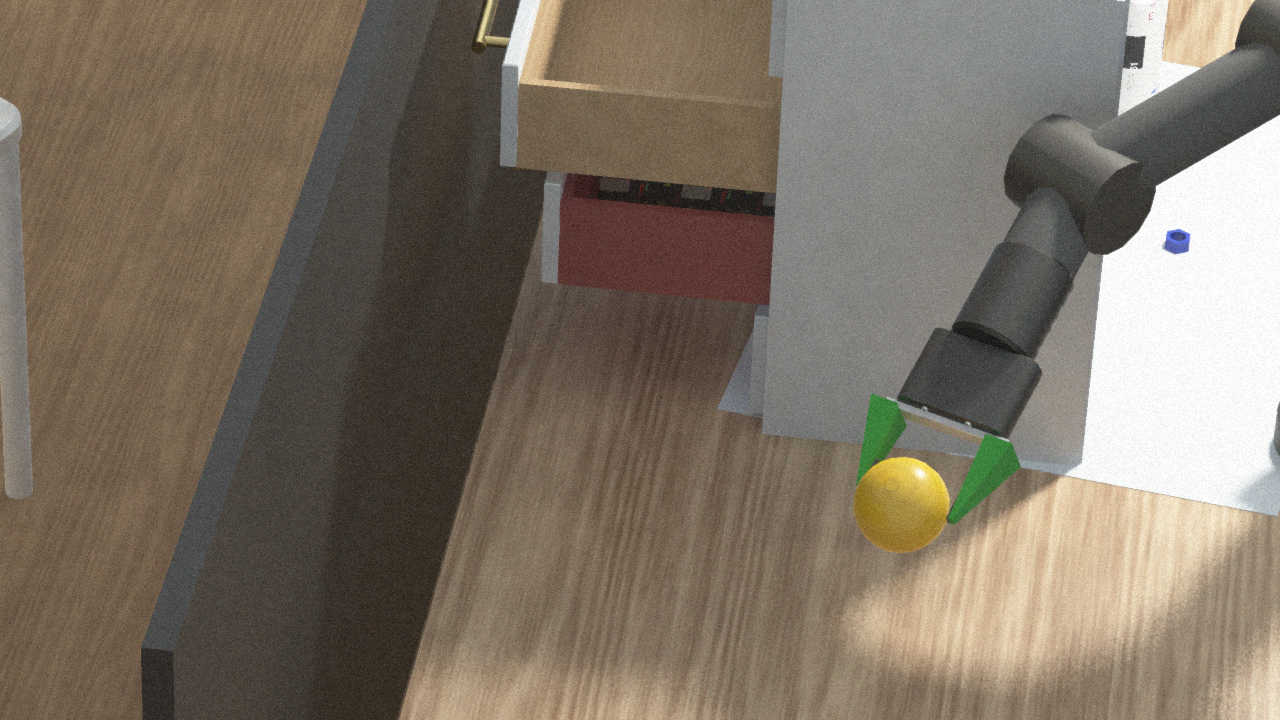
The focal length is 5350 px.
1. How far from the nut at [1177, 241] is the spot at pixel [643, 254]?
about 0.50 meters
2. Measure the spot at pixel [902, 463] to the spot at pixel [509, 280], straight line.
about 1.07 meters
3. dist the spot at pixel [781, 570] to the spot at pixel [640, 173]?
about 0.31 meters
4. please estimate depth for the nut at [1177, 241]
about 4.23 meters
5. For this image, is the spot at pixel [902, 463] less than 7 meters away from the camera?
yes
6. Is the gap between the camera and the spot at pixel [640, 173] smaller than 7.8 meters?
yes
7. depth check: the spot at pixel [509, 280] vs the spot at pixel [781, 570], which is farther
the spot at pixel [509, 280]
